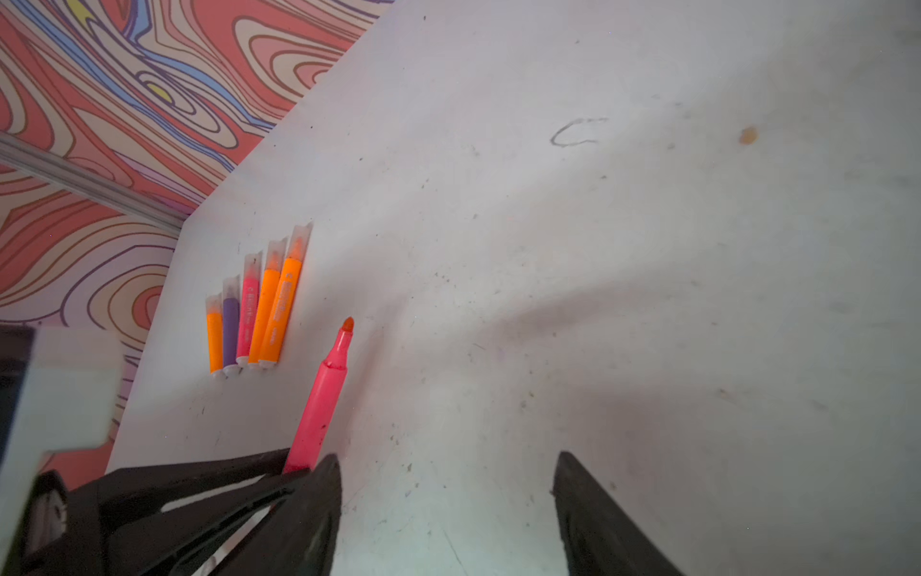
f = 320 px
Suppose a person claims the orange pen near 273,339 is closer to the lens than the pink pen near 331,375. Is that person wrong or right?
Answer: wrong
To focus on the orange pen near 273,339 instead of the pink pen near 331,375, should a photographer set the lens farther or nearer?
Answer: farther
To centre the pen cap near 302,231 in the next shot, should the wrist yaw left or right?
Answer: left
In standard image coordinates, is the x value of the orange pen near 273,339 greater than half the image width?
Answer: no
